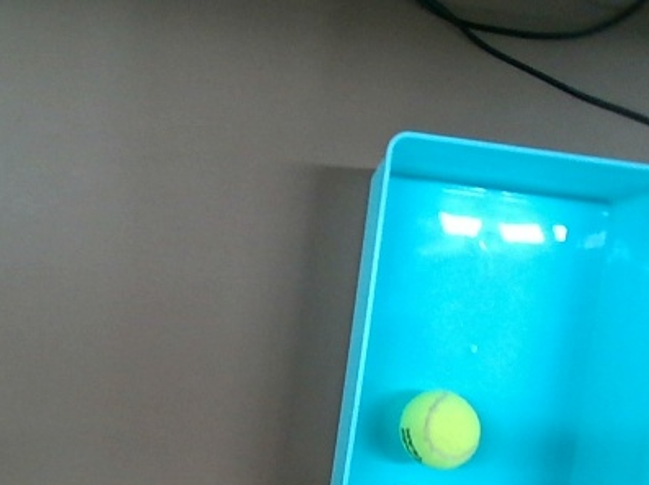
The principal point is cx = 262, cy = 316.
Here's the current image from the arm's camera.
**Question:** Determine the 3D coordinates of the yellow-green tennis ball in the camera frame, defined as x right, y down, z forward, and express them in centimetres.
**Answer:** [14.5, 9.1, 50.9]

